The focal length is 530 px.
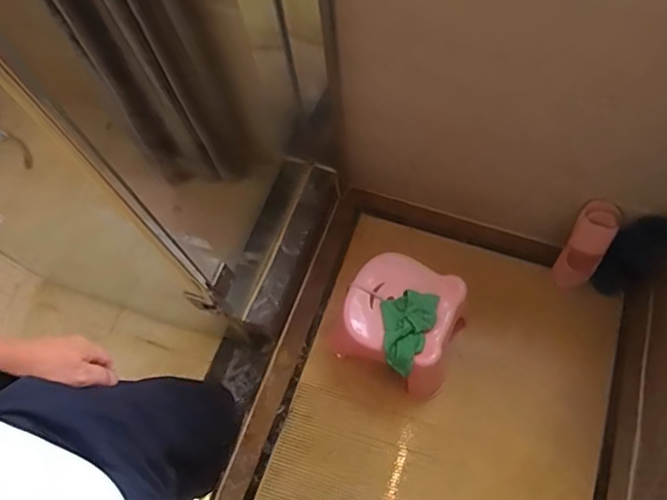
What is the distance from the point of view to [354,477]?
1.260 metres

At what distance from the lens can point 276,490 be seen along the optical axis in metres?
1.278

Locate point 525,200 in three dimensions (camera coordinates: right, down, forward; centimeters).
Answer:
(54.3, -14.1, 144.7)

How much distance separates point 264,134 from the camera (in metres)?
1.508

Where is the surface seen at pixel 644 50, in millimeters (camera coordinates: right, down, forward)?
(589, -376, 958)

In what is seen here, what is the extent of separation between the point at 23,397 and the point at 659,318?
136.3 cm

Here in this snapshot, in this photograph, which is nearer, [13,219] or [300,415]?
[300,415]

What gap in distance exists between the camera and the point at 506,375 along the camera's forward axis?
4.309 ft

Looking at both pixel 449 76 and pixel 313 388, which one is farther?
pixel 313 388

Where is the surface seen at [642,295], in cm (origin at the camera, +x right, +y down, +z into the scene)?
(84.1, 12.2, 135.1)

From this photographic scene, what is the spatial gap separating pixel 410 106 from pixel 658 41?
0.543 m

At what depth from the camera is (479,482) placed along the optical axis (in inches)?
47.99

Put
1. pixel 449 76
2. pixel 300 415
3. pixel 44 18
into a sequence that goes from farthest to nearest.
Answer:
pixel 44 18, pixel 300 415, pixel 449 76

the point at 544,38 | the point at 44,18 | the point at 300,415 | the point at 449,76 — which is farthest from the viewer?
the point at 44,18

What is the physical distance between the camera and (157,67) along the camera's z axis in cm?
130.0

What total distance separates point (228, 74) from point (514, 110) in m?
0.701

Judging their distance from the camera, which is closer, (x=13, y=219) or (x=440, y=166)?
(x=440, y=166)

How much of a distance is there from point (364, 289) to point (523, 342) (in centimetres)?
46.6

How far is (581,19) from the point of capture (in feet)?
3.099

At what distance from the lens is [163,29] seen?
1.200 metres

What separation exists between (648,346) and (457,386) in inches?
19.93

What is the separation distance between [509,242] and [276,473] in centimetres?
89.0

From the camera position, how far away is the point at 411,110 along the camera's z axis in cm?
129.5
